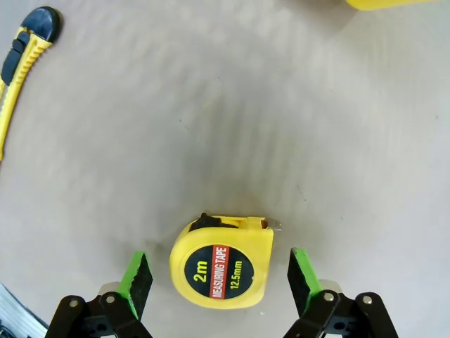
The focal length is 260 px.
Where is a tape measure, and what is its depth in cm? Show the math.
Pixel: (221, 263)
Edge pixels: (170, 258), (268, 265)
Span in the image = √((268 − 170)² + (265 − 258)²) = 98 px
Real span ≈ 5.5 cm
Distance = focal length × real span / span in the image = 260 × 5.5 / 98 = 14.6 cm
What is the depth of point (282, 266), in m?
0.160
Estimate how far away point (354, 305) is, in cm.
8.4
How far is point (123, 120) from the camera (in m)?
0.136
